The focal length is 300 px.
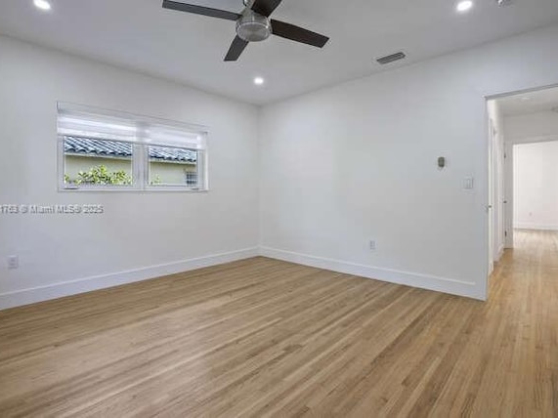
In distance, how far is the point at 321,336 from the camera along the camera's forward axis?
2492 millimetres

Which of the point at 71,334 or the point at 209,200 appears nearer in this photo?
the point at 71,334

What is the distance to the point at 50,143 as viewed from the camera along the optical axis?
11.3ft

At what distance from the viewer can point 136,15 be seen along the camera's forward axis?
2748 millimetres

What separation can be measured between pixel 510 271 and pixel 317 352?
12.7 feet

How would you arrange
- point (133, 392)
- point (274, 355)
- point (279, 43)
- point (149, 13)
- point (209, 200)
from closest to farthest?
point (133, 392)
point (274, 355)
point (149, 13)
point (279, 43)
point (209, 200)

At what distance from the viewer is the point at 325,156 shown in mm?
4679

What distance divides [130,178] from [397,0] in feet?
12.0

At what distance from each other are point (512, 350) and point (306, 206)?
3223 mm

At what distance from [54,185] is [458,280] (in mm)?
4690

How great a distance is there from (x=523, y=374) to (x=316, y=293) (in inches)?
78.0

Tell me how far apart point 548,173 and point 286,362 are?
9971 mm

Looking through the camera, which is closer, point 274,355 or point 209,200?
point 274,355

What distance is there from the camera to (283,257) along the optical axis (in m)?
5.30

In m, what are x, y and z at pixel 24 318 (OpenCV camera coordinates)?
(-2.41, 1.04, 2.92)

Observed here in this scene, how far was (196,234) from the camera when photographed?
4.77m

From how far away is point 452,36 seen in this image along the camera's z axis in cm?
304

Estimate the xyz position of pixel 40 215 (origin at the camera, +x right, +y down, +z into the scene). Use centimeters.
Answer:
(-262, 7, 339)

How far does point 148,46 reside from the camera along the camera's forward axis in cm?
332

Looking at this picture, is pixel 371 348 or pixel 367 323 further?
pixel 367 323

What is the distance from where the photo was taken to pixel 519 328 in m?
2.60

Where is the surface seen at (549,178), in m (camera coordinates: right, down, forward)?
(7.56, -0.86, 8.35)

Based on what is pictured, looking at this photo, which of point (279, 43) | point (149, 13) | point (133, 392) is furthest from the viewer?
point (279, 43)
